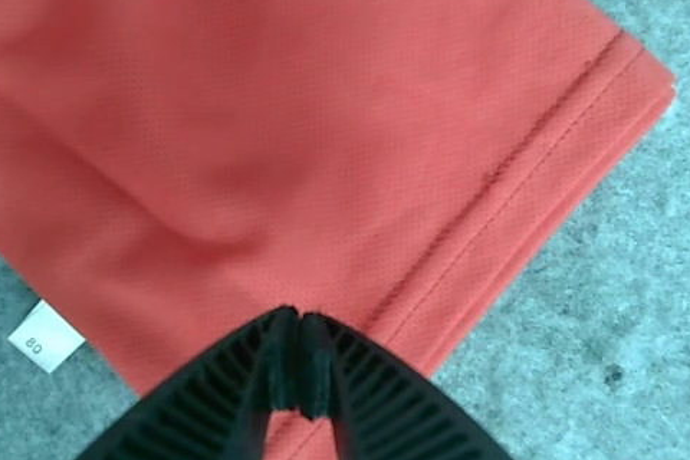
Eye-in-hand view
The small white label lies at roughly 17.1 cm from the camera.
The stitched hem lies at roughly 16.8 cm from the camera.
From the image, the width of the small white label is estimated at 1.5 cm.
